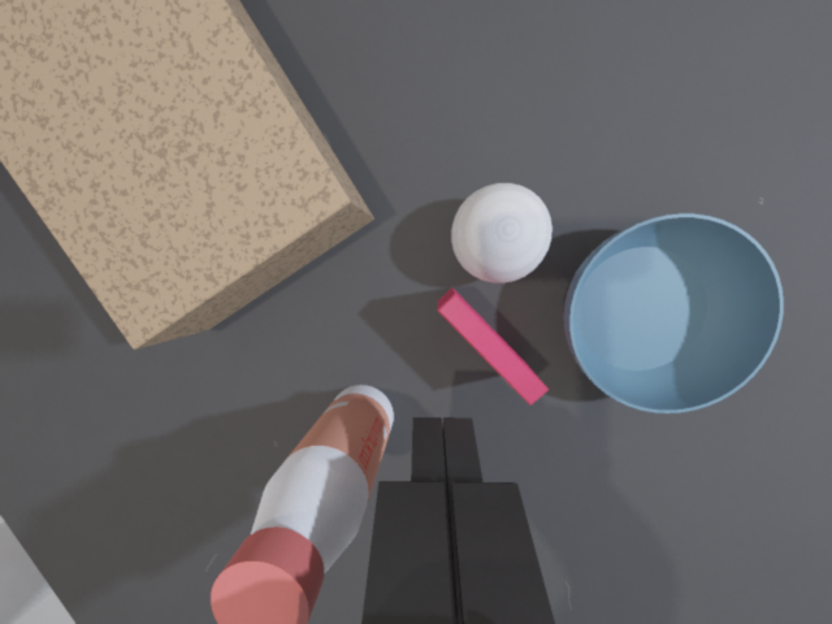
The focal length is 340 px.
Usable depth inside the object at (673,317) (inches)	1.1 inches
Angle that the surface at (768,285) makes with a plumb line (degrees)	3°
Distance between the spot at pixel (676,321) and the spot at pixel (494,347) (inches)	4.7 inches
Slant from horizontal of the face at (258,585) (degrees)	0°
